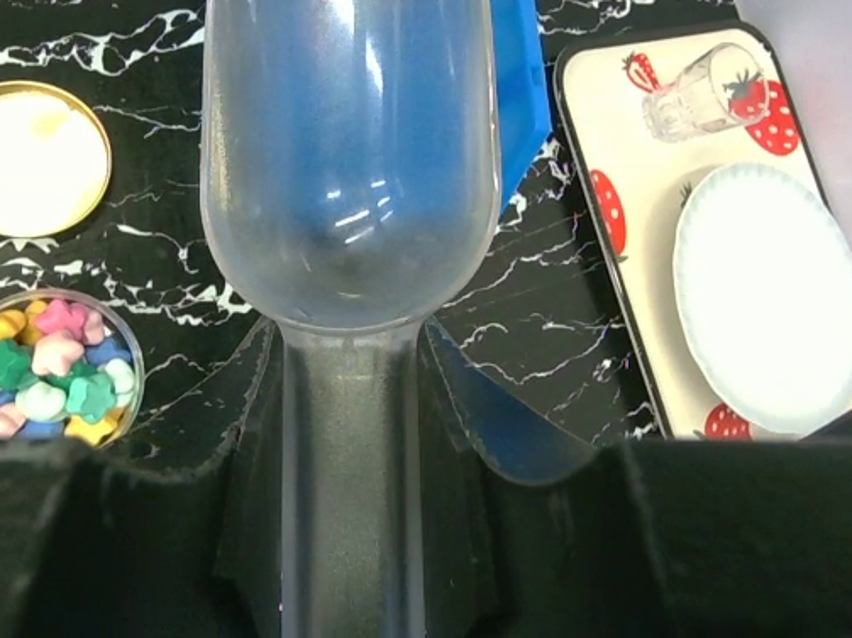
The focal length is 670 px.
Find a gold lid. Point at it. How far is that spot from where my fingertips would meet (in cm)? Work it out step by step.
Where the fingertips would meet: pixel (352, 325), depth ≈ 14.9 cm
Gold lid: pixel (21, 151), depth ≈ 35.8 cm
Forward = object depth − fingertip depth = 35.8 − 14.9 = 20.9 cm
Right of the fingertips ≈ -18.2 cm
Down from the fingertips ≈ -6.7 cm
Straight-line distance = √(forward² + right² + down²) = √(20.9² + (-18.2)² + (-6.7)²) = 28.5 cm
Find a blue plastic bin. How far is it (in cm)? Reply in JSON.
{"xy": [520, 92], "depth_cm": 36.5}
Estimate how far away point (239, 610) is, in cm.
7.2
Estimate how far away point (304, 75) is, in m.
0.12
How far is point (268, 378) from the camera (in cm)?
10.3
